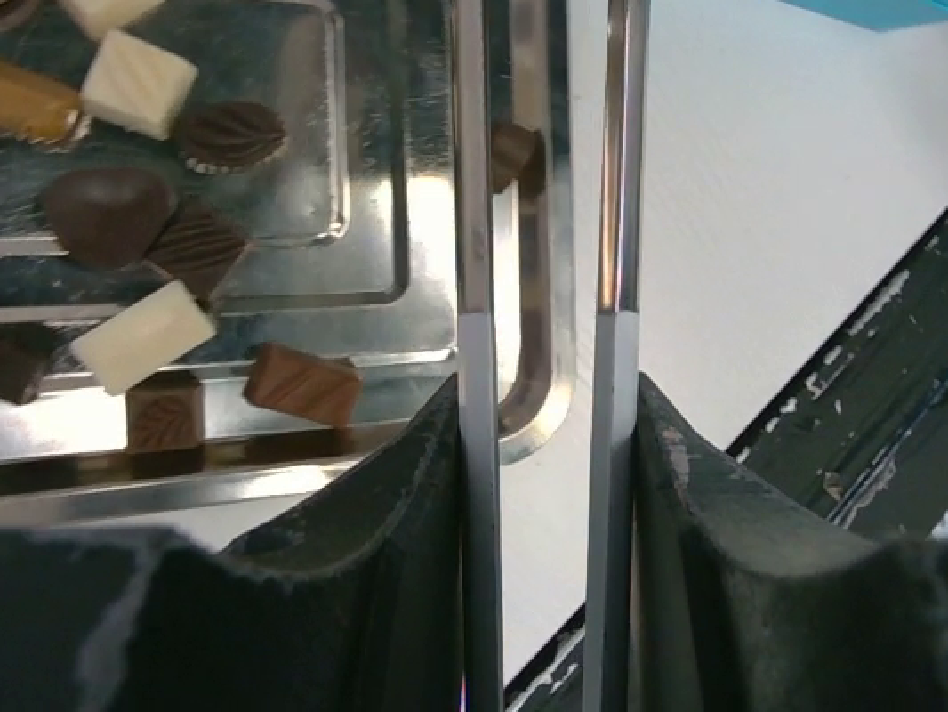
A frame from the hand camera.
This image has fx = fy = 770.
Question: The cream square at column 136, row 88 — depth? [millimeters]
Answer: Roughly 234 millimeters from the viewpoint.

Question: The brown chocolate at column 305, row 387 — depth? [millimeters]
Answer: Roughly 257 millimeters from the viewpoint.

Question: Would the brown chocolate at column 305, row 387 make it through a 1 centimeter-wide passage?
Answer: no

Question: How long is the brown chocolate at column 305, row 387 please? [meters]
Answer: Best guess, 0.035 meters.

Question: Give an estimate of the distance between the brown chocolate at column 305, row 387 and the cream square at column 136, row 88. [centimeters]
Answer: About 10.7 centimeters.

